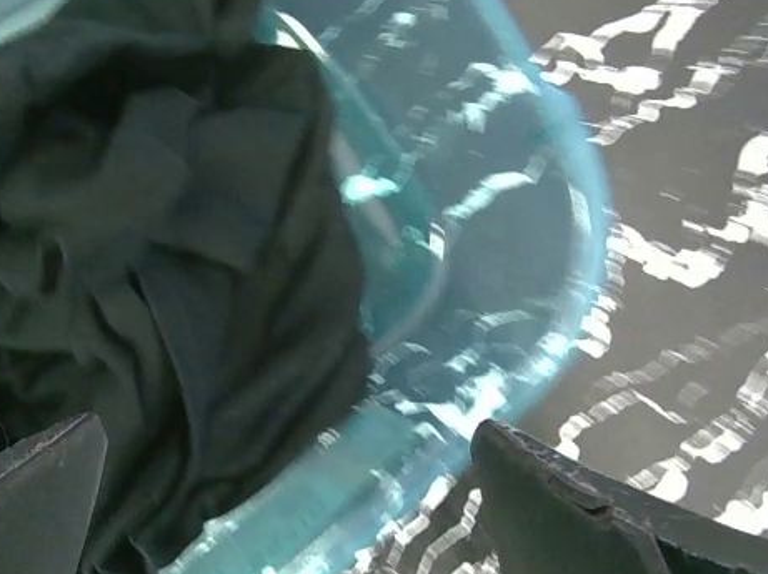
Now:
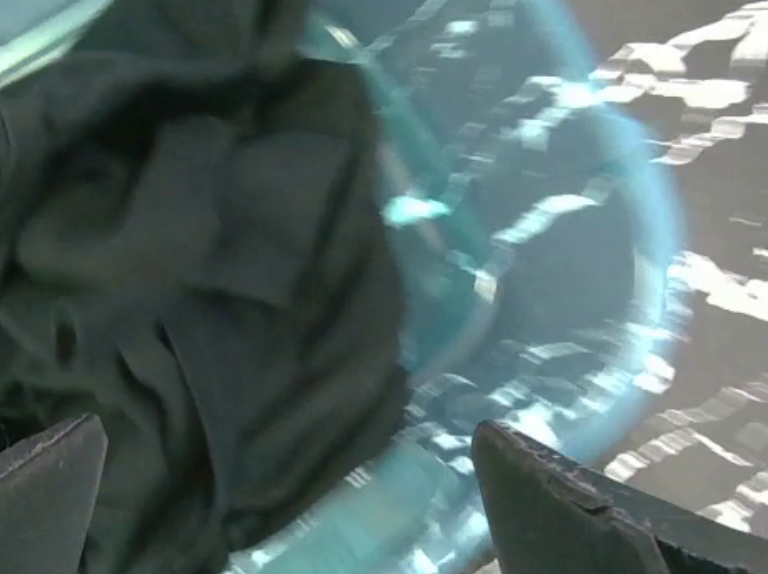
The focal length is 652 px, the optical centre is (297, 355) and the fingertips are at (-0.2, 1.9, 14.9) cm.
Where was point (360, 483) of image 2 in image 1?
[328, 444]
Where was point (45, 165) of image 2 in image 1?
[25, 118]
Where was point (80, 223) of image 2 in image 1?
[57, 177]
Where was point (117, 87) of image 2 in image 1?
[90, 48]
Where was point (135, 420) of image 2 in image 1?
[112, 367]
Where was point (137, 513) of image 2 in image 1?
[115, 465]
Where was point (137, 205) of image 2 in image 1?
[109, 163]
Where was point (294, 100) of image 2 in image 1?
[250, 83]
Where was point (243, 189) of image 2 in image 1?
[208, 155]
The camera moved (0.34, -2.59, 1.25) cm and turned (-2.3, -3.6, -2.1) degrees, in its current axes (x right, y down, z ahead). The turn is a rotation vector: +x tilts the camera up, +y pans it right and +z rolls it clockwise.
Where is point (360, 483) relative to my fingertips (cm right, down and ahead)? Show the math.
Same point in image 1: (328, 444)
Lens distortion: small
Corrected for the turn = (328, 444) rotated by (2.3, 3.6, 2.1) degrees = (366, 420)
Parallax in y = 420 - 483 = -63 px
Pixels from centre = 420 - 355 = 65 px
Depth = (focal length * move down - pixels from centre * move ahead) / parallax = (652 * (-2.59) - 65 * 1.25) / (-63) = (-1688.68 - 81.25) / (-63) = -1769.93 / (-63) = 28.1 cm
Right of the camera = (x - centre x) * depth / focal length = (360 - 297) * 28.1 / 652 = 2.7 cm
Down from the camera = (y - centre y) * depth / focal length = (483 - 355) * 28.1 / 652 = 5.5 cm
Offset = (right, down, depth) - fingertips = (2.7, 5.5, 28.1) - (-0.2, 1.9, 14.9) = (2.9, 3.6, 13.2) cm
Would closing now pinch that exact spot? no
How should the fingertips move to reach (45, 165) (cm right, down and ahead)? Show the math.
Same point in image 1: (25, 118)
Lens distortion: small
Corrected for the turn = (25, 118) rotated by (2.3, 3.6, 2.1) degrees = (77, 85)
Parallax in y = 85 - 165 = -80 px
Pixels from centre = 85 - 355 = -270 px
Depth = (focal length * move down - pixels from centre * move ahead) / parallax = (652 * (-2.59) - (-270) * 1.25) / (-80) = (-1688.68 - (-337.5)) / (-80) = -1351.18 / (-80) = 16.9 cm
Right of the camera = (x - centre x) * depth / focal length = (45 - 297) * 16.9 / 652 = -6.5 cm
Down from the camera = (y - centre y) * depth / focal length = (165 - 355) * 16.9 / 652 = -4.9 cm
Offset = (right, down, depth) - fingertips = (-6.5, -4.9, 16.9) - (-0.2, 1.9, 14.9) = (-6.3, -6.8, 2.0) cm
Would closing now pinch that exact spot? no
